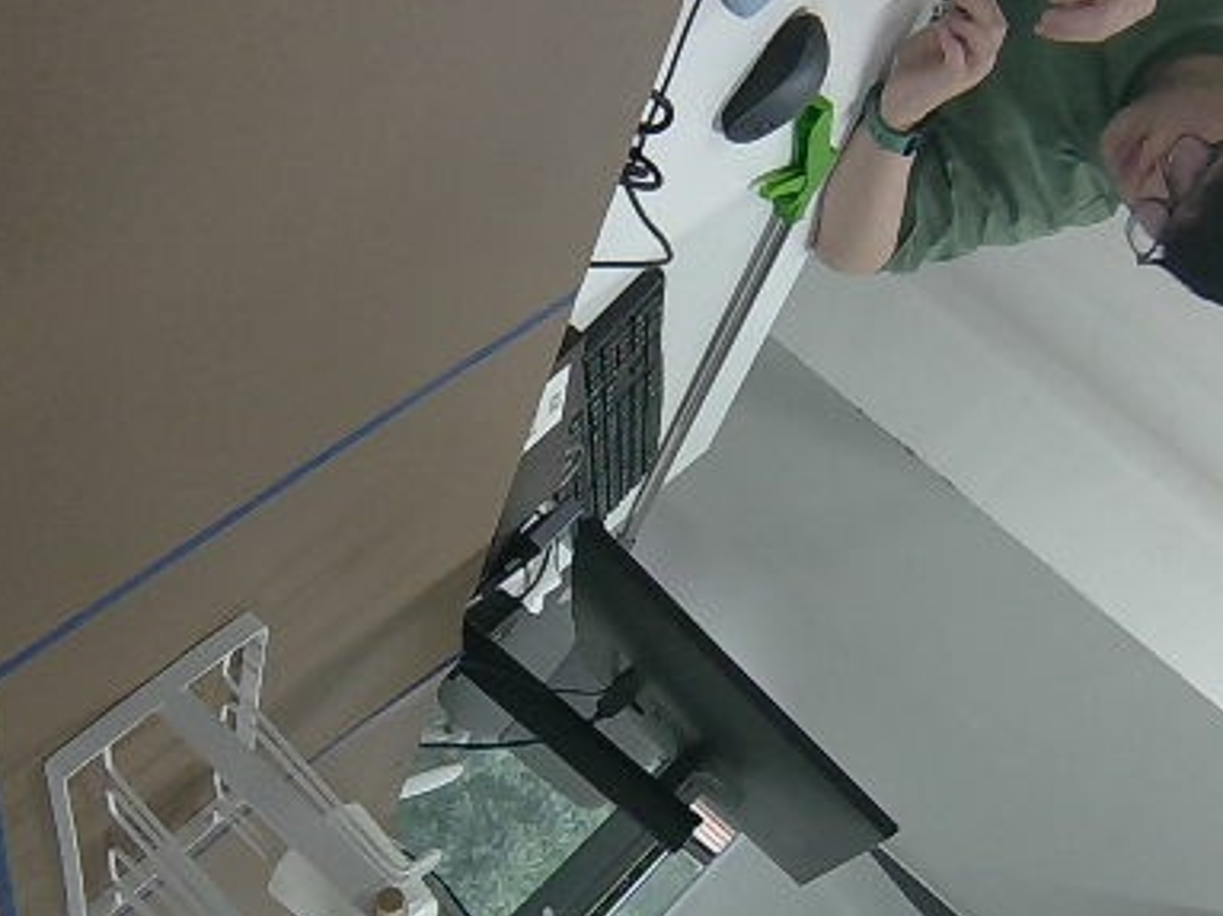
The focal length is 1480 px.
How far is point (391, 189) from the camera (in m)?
0.60
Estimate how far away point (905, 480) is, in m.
2.47
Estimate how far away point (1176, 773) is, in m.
2.47
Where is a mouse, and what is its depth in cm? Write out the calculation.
Position in the image: (790, 68)
Opposite edges: (739, 141), (823, 25)
Span in the image = √((823 - 739)² + (141 - 25)²) = 143 px
Actual span ≈ 10.2 cm
Depth = focal length · actual span / span in the image = 1480 · 10.2 / 143 = 105.6 cm
